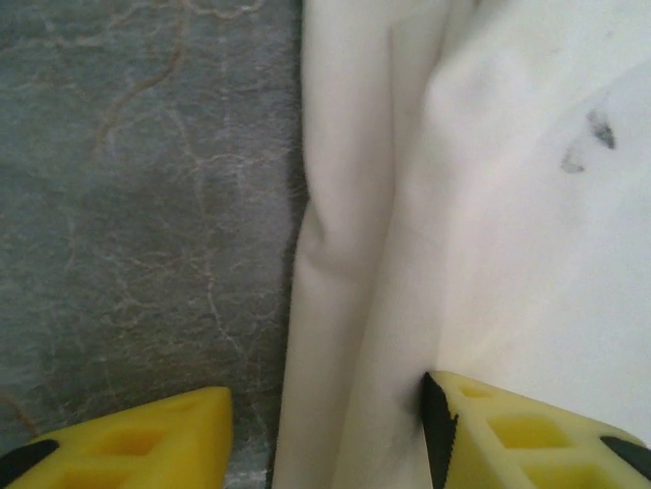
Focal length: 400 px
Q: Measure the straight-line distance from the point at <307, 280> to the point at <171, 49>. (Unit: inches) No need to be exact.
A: Approx. 2 inches.
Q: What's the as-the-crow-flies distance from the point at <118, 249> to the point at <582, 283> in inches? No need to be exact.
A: Approx. 5 inches.
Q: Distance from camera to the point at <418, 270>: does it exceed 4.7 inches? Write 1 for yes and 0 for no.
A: 0
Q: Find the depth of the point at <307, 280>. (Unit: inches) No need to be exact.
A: Approx. 4 inches.
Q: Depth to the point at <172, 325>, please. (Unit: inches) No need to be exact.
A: Approx. 4 inches.
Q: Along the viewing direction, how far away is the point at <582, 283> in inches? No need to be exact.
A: Approx. 4 inches.
